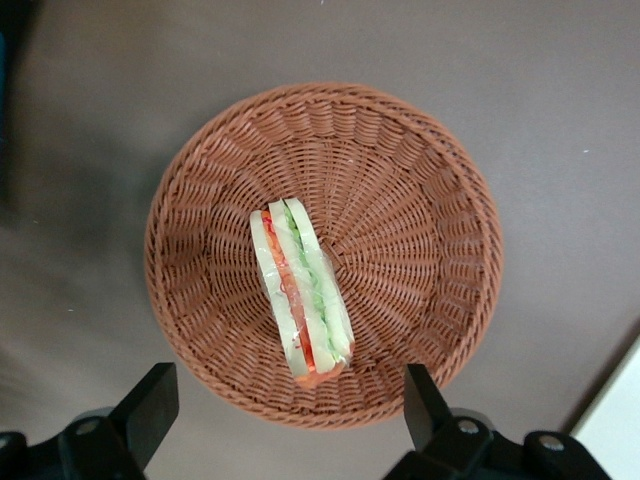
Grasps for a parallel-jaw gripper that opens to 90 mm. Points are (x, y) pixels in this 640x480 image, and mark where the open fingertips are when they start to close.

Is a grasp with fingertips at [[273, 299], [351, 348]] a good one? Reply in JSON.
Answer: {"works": false, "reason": "slips"}

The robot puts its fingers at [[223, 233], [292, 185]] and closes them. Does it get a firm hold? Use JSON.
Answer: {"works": false, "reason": "slips"}

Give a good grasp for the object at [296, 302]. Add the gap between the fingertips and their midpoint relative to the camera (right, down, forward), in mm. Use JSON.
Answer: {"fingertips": [[276, 347], [351, 299]], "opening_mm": 68, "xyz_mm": [-7, 57, 283]}

